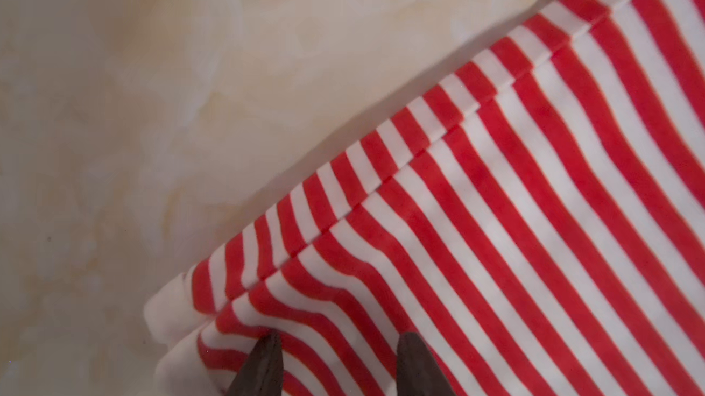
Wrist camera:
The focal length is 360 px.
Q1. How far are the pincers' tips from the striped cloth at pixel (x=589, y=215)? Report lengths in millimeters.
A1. The gap from the gripper tips to the striped cloth at pixel (x=589, y=215) is around 75mm.

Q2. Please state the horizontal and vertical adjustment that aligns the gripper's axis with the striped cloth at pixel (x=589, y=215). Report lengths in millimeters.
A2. The sideways and vertical offset from the gripper's axis to the striped cloth at pixel (x=589, y=215) is 65mm right and 36mm up.

